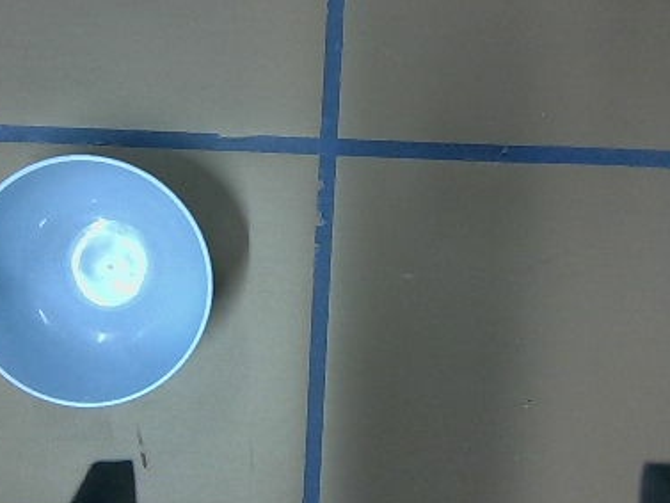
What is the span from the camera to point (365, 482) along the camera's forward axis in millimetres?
511

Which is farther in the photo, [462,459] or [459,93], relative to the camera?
[462,459]

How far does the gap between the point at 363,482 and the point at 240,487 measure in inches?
2.96

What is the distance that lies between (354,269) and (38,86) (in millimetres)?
215

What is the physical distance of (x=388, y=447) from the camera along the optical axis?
0.507 metres

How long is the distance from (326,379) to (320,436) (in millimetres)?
36

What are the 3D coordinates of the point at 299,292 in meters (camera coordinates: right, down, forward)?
(-0.021, 0.024, 0.493)

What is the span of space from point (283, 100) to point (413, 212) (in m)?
0.100

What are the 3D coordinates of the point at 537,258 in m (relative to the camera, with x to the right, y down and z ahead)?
(0.118, 0.004, 0.489)

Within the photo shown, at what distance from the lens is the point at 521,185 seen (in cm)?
48.3

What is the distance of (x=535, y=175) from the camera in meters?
0.482

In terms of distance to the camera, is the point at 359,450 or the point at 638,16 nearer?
the point at 638,16

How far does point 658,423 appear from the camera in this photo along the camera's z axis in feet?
1.660

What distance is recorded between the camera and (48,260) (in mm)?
476

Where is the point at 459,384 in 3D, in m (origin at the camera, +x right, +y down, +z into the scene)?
(0.074, 0.079, 0.501)

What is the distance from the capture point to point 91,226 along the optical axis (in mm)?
476

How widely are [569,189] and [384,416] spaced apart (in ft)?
0.568

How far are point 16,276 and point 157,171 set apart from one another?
0.329ft

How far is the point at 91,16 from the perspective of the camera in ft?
1.525

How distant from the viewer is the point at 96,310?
1.596 feet
